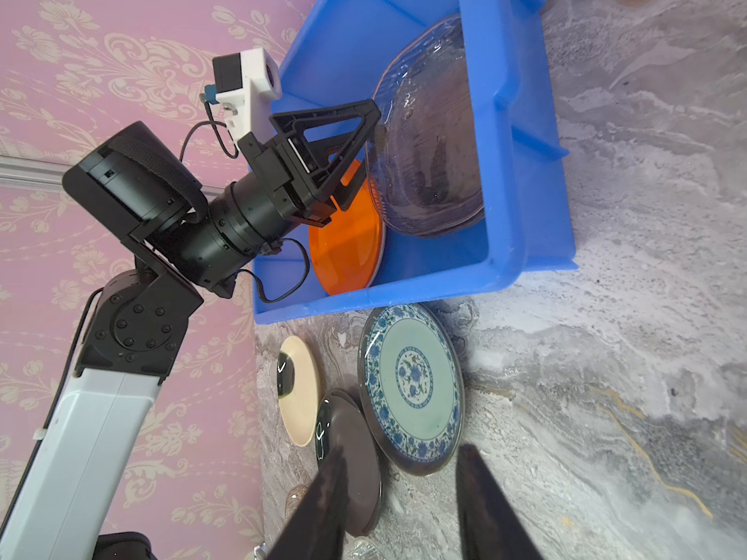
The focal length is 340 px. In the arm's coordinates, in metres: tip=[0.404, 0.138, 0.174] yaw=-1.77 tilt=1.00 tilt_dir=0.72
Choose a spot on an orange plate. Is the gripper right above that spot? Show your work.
Orange plate: pixel (346, 244)
Spot straight below the gripper: (616, 382)
Offset right in the picture ≈ -0.271 m
Offset up in the picture ≈ 0.105 m
Picture right, in the arm's axes = (cos(yaw), sin(yaw)) = (cos(-1.77), sin(-1.77)) = (-0.198, -0.980)
Picture up, in the arm's axes = (-sin(yaw), cos(yaw)) = (0.980, -0.198)
Move = offset right × picture right + offset up × picture up = -0.271 × (-0.198, -0.980) + 0.105 × (0.980, -0.198) = (0.157, 0.245) m
Goal = tip + move = (0.404, 0.138) + (0.157, 0.245) = (0.561, 0.383) m
Distance to move = √(0.157² + 0.245²) = 0.291 m
Lined up (within 0.02 m)? 0.291 ≥ 0.02, so no
